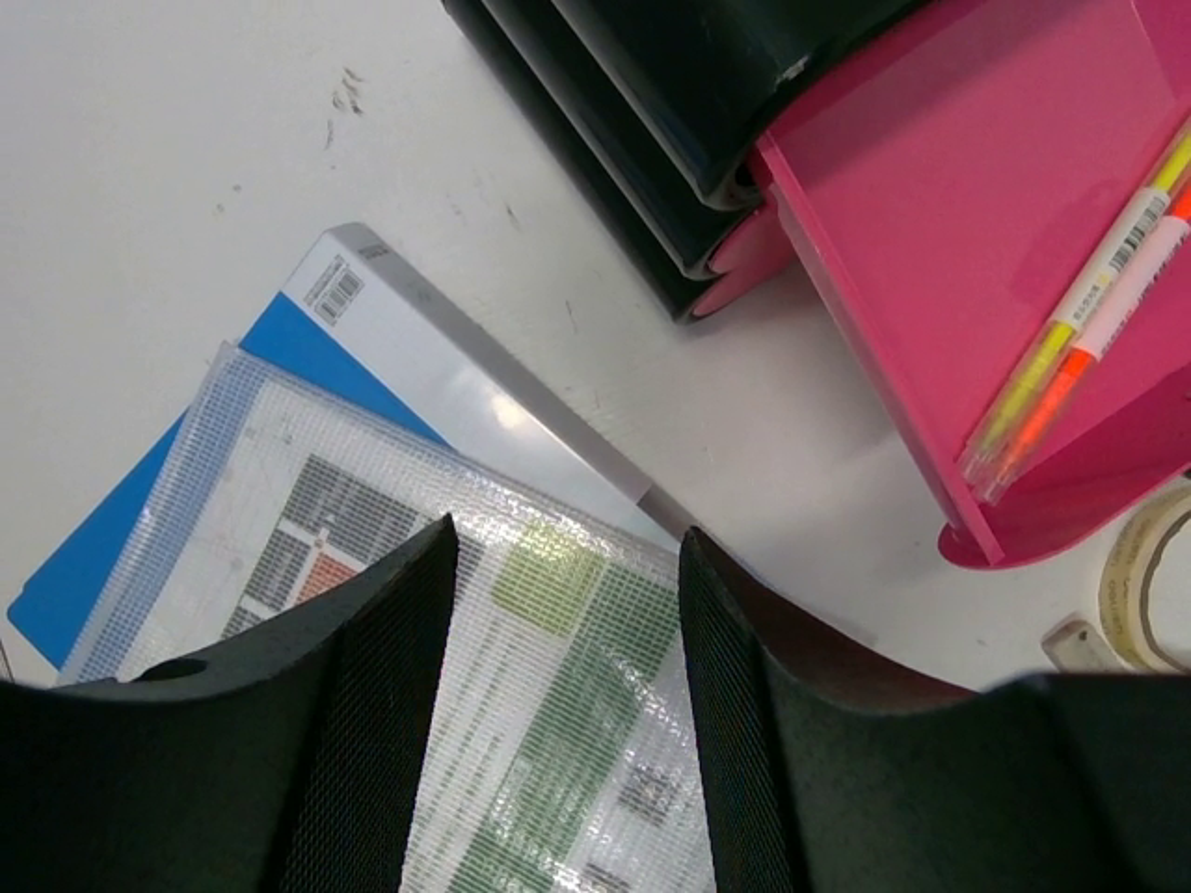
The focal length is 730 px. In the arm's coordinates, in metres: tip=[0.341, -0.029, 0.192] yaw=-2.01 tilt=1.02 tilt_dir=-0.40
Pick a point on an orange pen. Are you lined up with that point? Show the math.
Orange pen: pixel (1173, 231)
Where the gripper would land if lowered straight down: (602, 546)
Offset right in the picture ~ 0.175 m
Offset up in the picture ~ 0.094 m
Picture right, in the arm's axes = (cos(yaw), sin(yaw)) = (cos(-2.01), sin(-2.01)) = (-0.425, -0.905)
Picture up, in the arm's axes = (-sin(yaw), cos(yaw)) = (0.905, -0.425)
Move = offset right * picture right + offset up * picture up = 0.175 * (-0.425, -0.905) + 0.094 * (0.905, -0.425) = (0.011, -0.198) m
Target = tip + move = (0.341, -0.029) + (0.011, -0.198) = (0.352, -0.227) m
Length of the move = sqrt(0.011**2 + (-0.198)**2) = 0.198 m
Lined up (within 0.02 m)? 0.198 >= 0.02, so no
